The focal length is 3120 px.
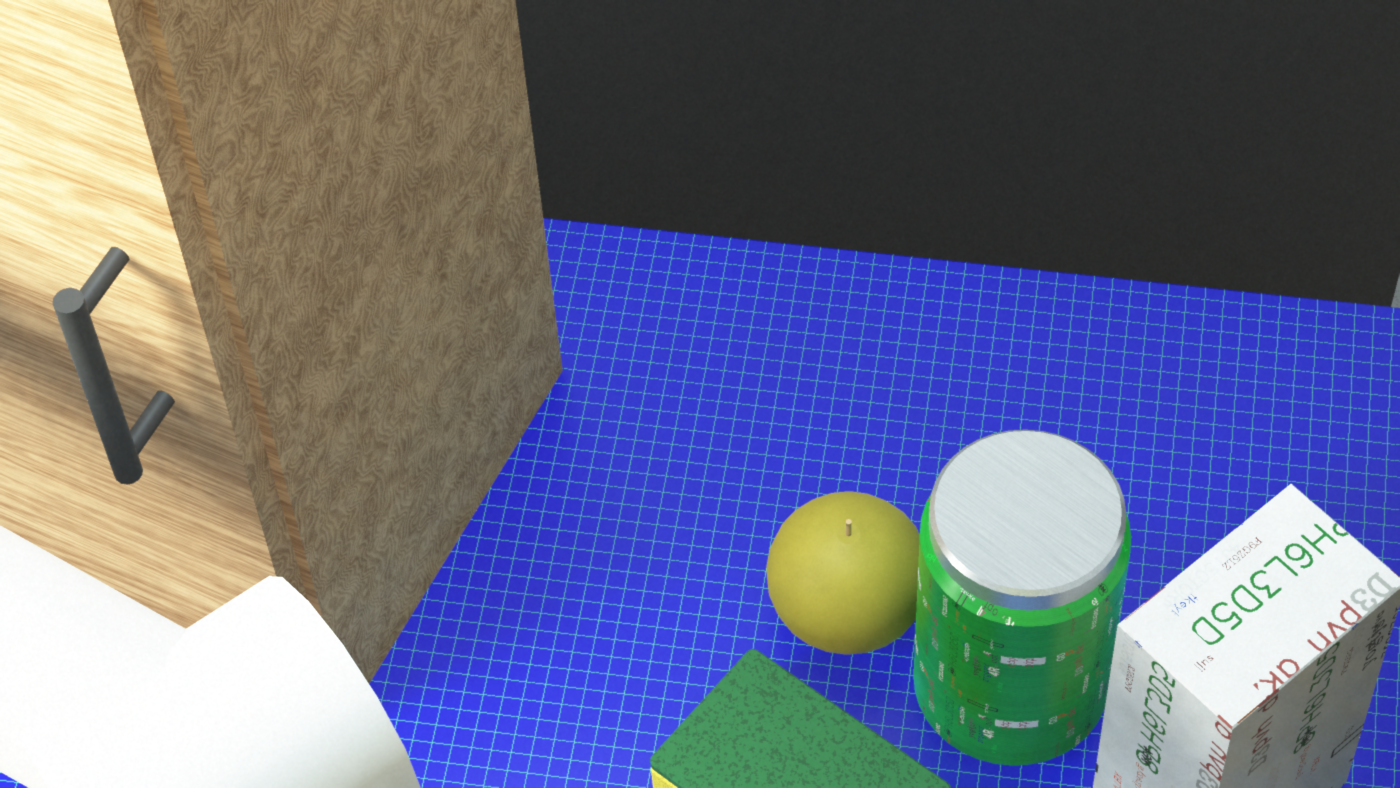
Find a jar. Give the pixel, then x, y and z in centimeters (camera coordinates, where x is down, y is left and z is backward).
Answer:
[1019,596], at (8.0, -12.7, -123.7)

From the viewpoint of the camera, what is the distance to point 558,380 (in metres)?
1.478

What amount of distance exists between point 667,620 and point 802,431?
11.8cm

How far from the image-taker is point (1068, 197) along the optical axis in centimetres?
199.5

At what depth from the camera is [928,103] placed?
1.938 metres

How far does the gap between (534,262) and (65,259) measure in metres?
0.311

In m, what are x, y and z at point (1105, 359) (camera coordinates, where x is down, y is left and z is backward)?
(-0.016, -0.192, -1.474)

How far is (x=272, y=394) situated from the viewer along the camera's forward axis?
46.40 inches

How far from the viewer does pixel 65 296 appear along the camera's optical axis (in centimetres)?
107.7

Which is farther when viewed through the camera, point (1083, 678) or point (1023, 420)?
point (1023, 420)

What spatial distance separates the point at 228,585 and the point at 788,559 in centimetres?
24.2

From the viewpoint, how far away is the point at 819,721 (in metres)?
1.343

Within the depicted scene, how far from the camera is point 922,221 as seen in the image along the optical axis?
204.0 centimetres

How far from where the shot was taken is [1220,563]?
121.1 centimetres

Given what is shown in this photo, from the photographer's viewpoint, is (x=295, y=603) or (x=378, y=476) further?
(x=378, y=476)

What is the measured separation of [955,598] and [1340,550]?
15.4 cm

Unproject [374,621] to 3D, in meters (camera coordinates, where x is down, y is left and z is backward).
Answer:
(0.100, 0.143, -1.368)

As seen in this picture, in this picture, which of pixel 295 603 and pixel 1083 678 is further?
pixel 1083 678
